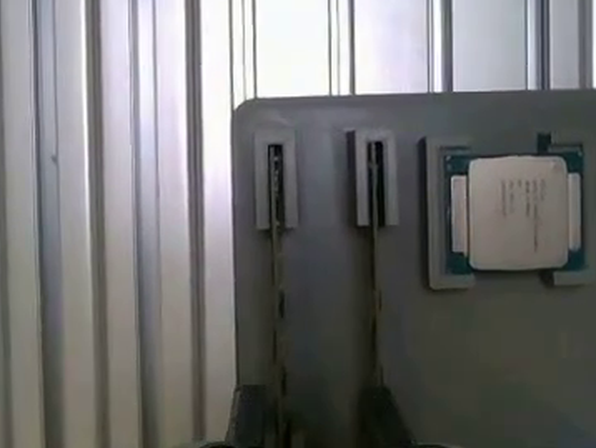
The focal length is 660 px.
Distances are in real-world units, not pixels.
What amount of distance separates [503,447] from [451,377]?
35mm

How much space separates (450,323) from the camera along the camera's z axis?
26.3 centimetres

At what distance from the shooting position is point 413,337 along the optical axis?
26.3 centimetres

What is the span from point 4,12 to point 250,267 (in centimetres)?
14.4

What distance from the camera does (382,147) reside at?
0.778 ft

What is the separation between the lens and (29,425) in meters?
0.27

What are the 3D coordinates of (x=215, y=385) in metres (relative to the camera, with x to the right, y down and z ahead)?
(-0.034, 0.066, 0.269)

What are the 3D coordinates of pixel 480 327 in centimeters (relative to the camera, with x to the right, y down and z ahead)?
(7.2, 4.1, 26.4)

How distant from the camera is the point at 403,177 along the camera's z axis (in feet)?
0.85

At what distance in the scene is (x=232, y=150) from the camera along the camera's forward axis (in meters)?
0.26

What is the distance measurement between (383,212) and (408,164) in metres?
0.03

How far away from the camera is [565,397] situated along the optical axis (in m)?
0.27

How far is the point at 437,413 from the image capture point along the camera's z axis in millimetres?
265

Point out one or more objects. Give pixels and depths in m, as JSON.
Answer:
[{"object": "ram", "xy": [277, 297], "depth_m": 0.257}, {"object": "processor chip", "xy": [513, 217], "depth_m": 0.249}]

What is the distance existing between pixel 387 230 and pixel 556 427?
0.343ft
